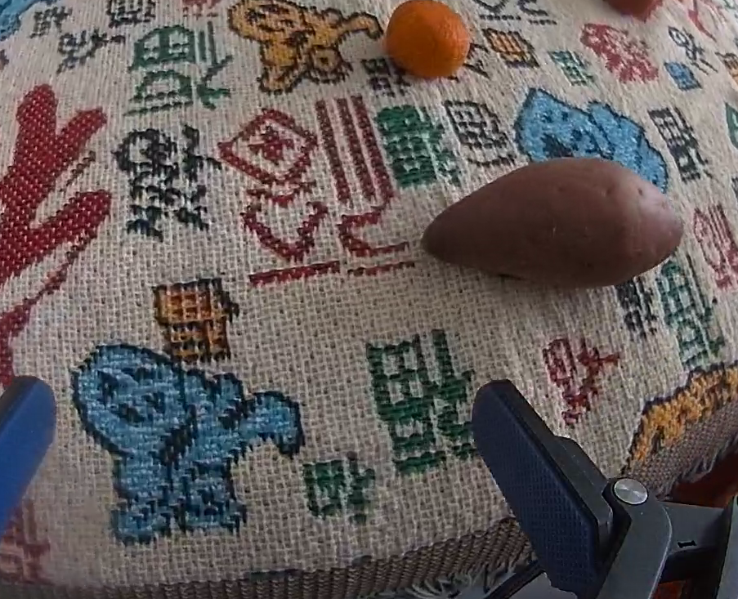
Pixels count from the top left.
Prompt: what's the real distance point (445, 315) to point (133, 443)
Report lengths in meters. Roughly is fine. Digits only.
Response: 0.09

Prompt: What's the camera depth reading for point (445, 315)? Report lengths in meters. Roughly is fine. Digits only.
Response: 0.15

Prompt: How far does the camera sit from point (216, 555)? Report lengths in meters. Roughly is fine. Digits only.
Response: 0.12

Prompt: Less than 0.19 meters from the camera: is that where point (133, 443) is? Reply YES or NO.
Response: YES.

Prompt: How far would I have to move to get from point (137, 592) to point (567, 252) in a straight line? Report lengths in meters. Roughly is fine. Digits only.
Response: 0.15

Prompt: Depth of point (567, 252) from the viewer? Report lengths in meters. Roughly is fine. Digits only.
Response: 0.13

